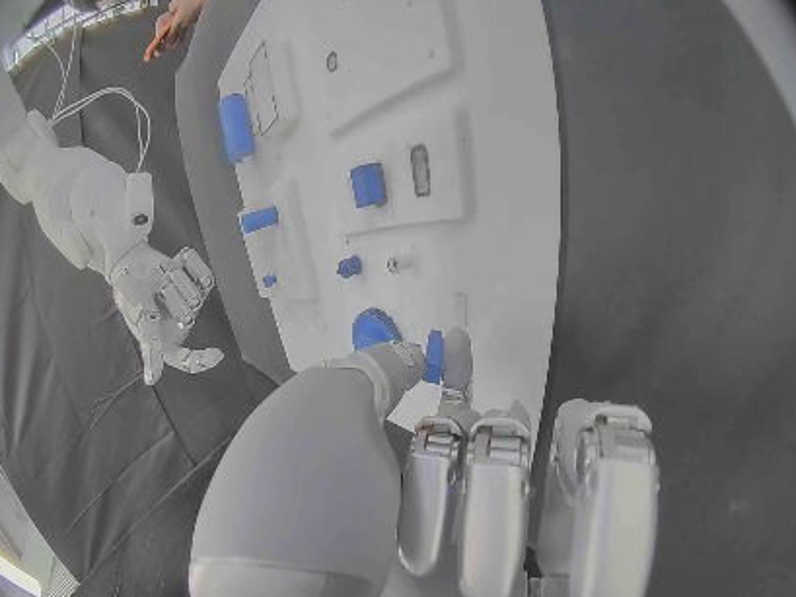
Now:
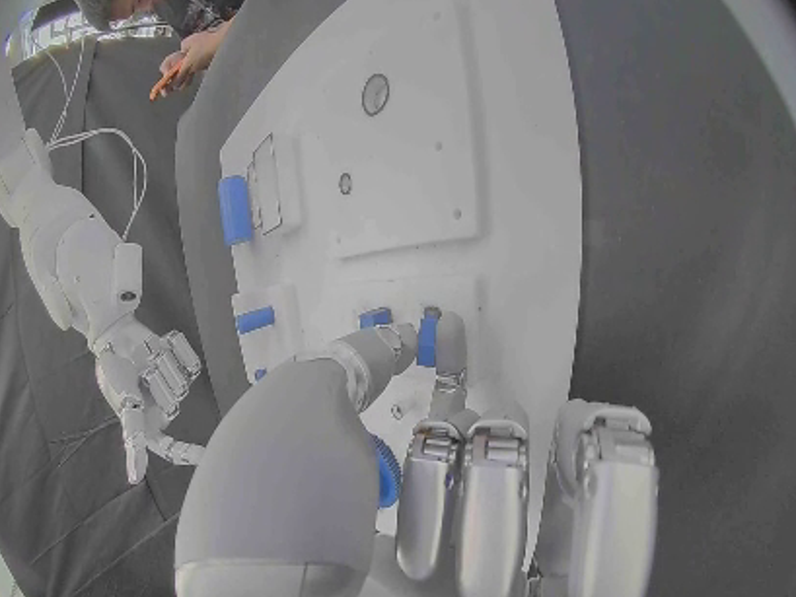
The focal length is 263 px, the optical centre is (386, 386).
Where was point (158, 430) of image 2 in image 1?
[175, 343]
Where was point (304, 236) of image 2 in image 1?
[300, 126]
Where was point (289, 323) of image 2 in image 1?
[291, 217]
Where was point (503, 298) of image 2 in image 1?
[485, 126]
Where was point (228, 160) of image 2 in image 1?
[226, 83]
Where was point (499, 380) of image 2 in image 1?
[490, 212]
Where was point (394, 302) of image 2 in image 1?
[382, 155]
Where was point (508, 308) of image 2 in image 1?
[492, 135]
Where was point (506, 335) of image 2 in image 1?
[493, 162]
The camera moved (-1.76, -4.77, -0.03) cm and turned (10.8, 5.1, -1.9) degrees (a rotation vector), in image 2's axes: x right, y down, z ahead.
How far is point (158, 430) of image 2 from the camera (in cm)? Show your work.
In image 1: (175, 343)
Lens distortion: too large to triangulate
Depth by eye ≈ 22.2 cm
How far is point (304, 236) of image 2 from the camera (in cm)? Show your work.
In image 1: (300, 126)
Lens distortion: too large to triangulate
Depth by eye ≈ 21.1 cm
